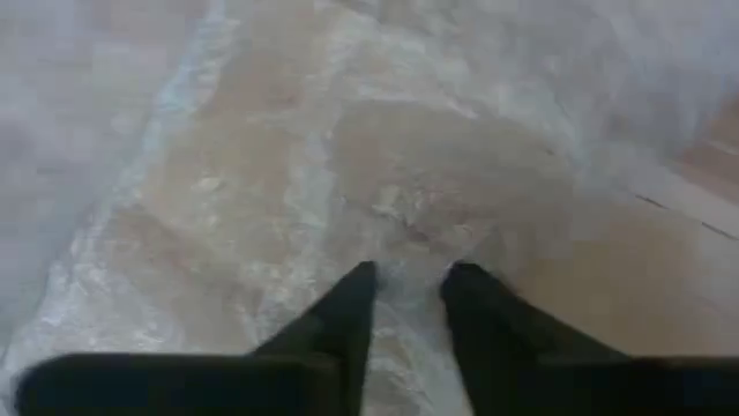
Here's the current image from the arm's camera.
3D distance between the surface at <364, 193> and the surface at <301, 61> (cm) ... 4.4
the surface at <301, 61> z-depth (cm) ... 11.2
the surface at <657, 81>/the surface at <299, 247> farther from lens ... surface at <299, 247>
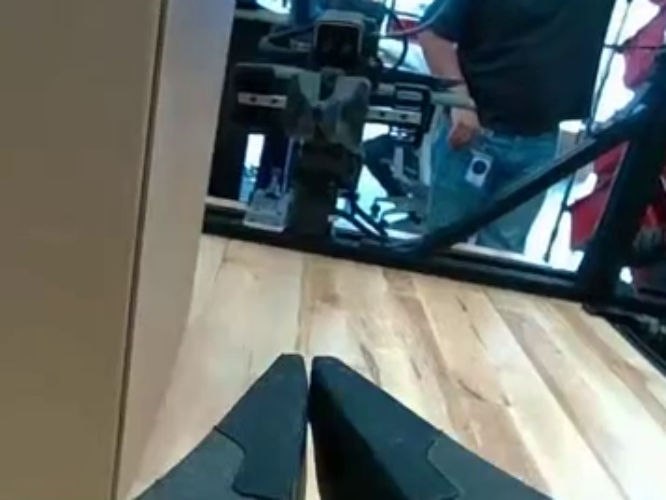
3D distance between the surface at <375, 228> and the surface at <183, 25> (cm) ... 49.0
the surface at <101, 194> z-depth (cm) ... 21.2
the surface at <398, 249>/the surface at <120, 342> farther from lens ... surface at <398, 249>
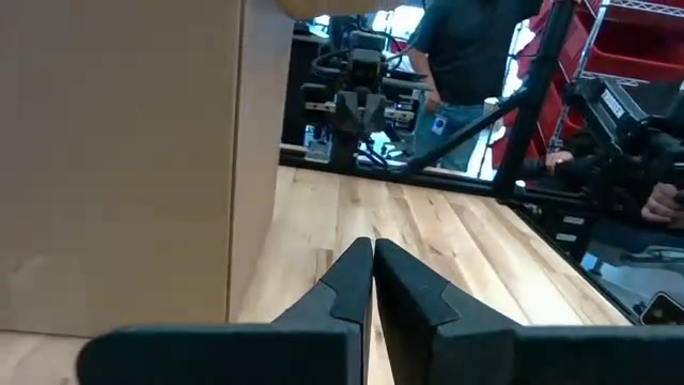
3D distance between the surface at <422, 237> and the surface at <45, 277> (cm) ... 41.4
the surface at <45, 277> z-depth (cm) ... 23.6
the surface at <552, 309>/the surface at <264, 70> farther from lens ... surface at <552, 309>
